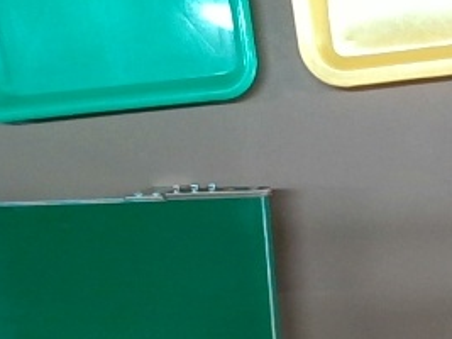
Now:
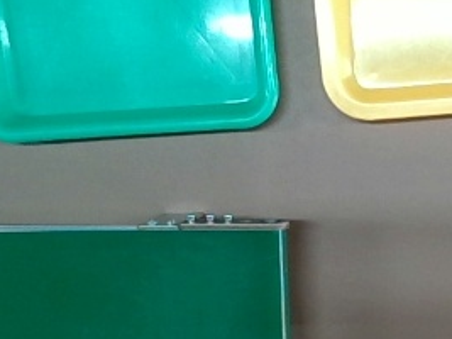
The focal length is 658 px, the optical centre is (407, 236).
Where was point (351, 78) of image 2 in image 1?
[327, 46]
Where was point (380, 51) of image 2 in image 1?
[355, 19]
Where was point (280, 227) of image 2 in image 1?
[262, 194]
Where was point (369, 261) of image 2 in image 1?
[353, 227]
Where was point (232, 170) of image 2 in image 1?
[216, 142]
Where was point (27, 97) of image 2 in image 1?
[14, 77]
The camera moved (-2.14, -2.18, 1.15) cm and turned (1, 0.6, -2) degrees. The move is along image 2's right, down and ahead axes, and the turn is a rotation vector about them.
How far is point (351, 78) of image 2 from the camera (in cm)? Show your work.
Match in image 1: (327, 46)
Lens distortion: small
With the camera's turn undone = (327, 46) rotated by (-1, -0.6, 2) degrees = (327, 55)
Disparity in x = 327 - 351 = -24 px
Pixels from centre = 327 - 407 = -80 px
Depth = (focal length × move right - pixels from centre × move ahead) / disparity = (658 × (-2.14) - (-80) × 1.15) / (-24) = (-1408.12 - (-92)) / (-24) = -1316.12 / (-24) = 54.8 cm
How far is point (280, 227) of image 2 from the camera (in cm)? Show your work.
Match in image 1: (262, 194)
Lens distortion: small
With the camera's turn undone = (262, 194) rotated by (-1, -0.6, 2) degrees = (256, 200)
Disparity in y = 200 - 227 = -27 px
Pixels from centre = 200 - 236 = -36 px
Depth = (focal length × move down - pixels from centre × move ahead) / disparity = (658 × (-2.18) - (-36) × 1.15) / (-27) = (-1434.44 - (-41.4)) / (-27) = -1393.04 / (-27) = 51.6 cm
